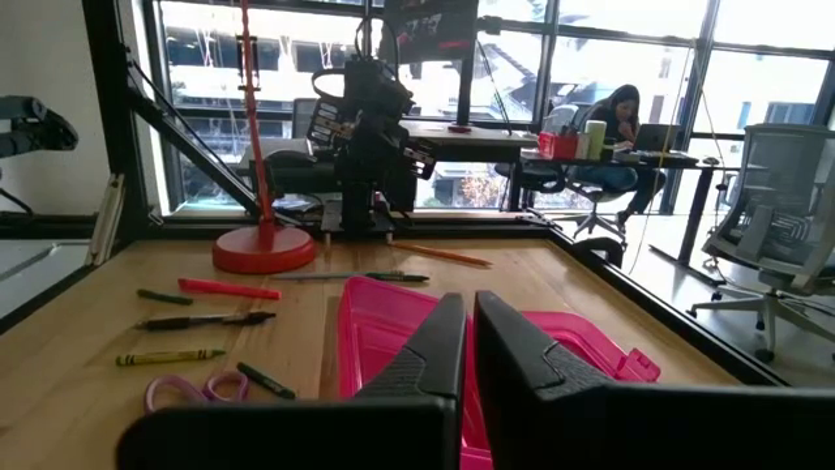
Prompt: Compute the up-down displacement of the scissors from the gripper's pointing axis in the gripper's own frame.
A) down 188 mm
B) up 188 mm
Response: A) down 188 mm

Prompt: Lateral offset, tool tip to the scissors?
A) right 228 mm
B) left 228 mm
Response: B) left 228 mm

Prompt: If the end effector travels 400 mm straight along where it's pointed, does it stop short of the scissors?
A) Yes
B) No
Response: B) No

